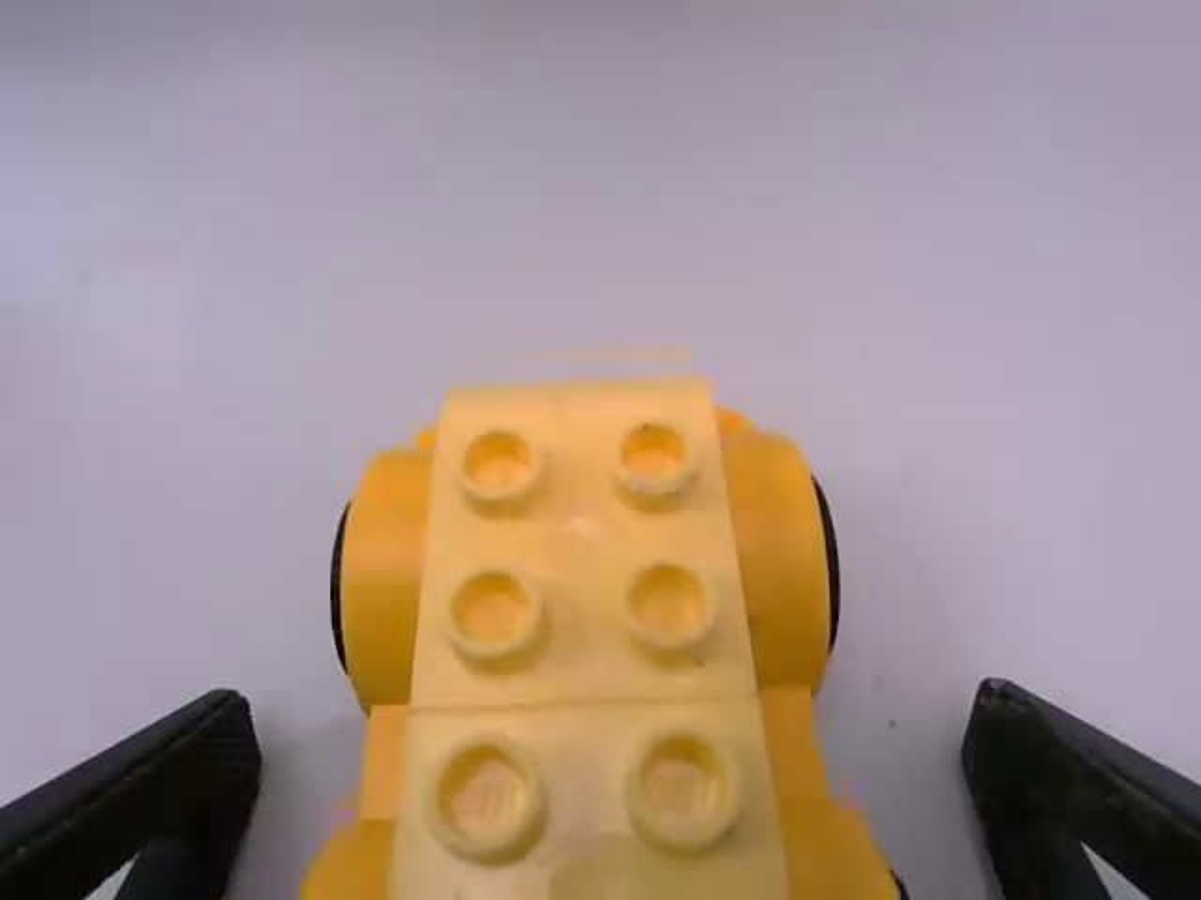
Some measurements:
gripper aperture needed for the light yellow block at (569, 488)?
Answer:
3.1 cm
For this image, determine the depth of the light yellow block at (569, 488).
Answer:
7.8 cm
